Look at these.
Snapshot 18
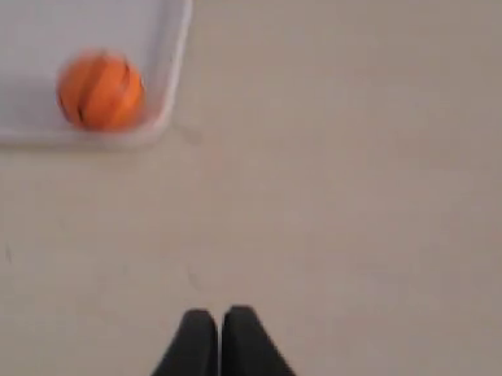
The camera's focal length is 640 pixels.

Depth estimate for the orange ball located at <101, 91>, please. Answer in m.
Around 0.427m
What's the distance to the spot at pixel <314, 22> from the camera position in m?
Around 0.566m
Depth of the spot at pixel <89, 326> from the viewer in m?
Around 0.378m
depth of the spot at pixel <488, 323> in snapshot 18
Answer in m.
Around 0.372m
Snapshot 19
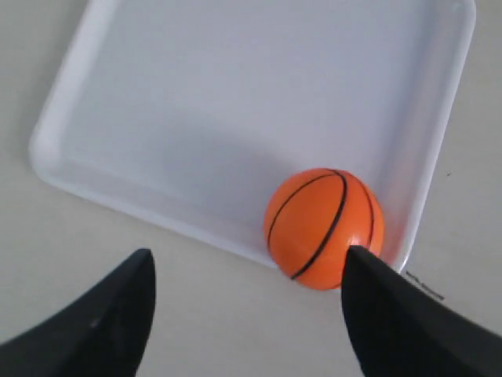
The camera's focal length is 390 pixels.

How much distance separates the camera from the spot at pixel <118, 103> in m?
Around 0.275m
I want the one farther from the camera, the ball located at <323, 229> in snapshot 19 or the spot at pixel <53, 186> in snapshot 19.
The spot at pixel <53, 186> in snapshot 19
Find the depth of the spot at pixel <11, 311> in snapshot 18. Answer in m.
Around 0.386m
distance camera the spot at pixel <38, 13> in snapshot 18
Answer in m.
Around 0.597m
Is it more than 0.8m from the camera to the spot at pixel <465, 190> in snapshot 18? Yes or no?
No
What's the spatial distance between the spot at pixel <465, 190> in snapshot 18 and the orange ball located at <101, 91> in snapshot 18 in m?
Around 0.253m
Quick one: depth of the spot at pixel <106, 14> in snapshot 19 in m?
Around 0.294m
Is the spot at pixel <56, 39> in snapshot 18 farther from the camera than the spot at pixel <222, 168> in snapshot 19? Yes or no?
Yes
